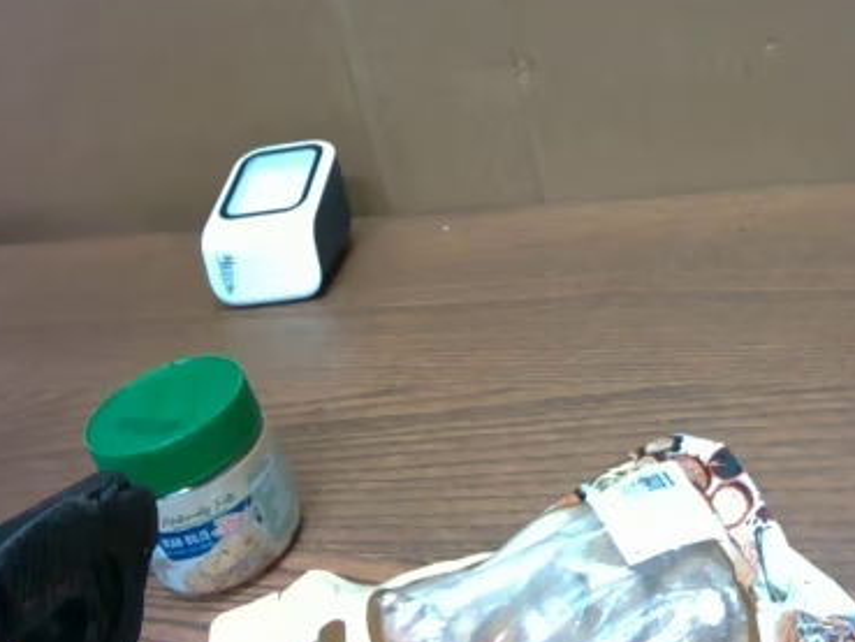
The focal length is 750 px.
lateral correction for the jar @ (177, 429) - left: 14.5 cm
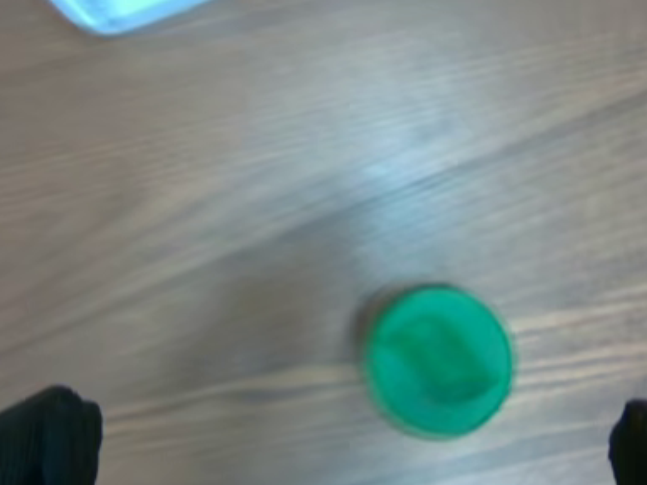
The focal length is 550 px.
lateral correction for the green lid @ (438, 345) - right: 3.8 cm
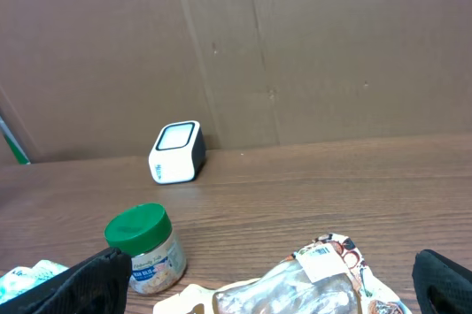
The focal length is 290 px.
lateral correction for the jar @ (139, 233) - left: 14.4 cm
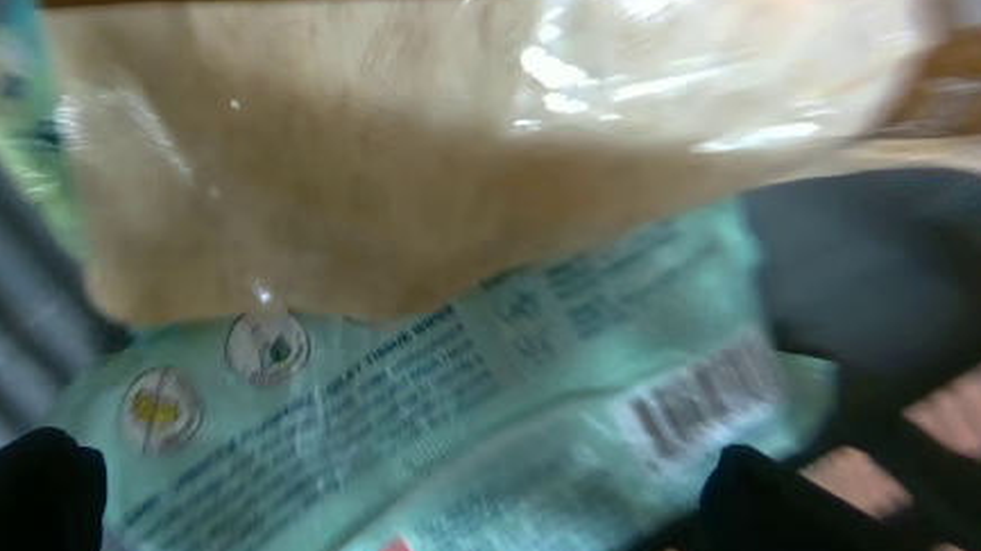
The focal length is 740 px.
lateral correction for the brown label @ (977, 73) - right: 7.1 cm
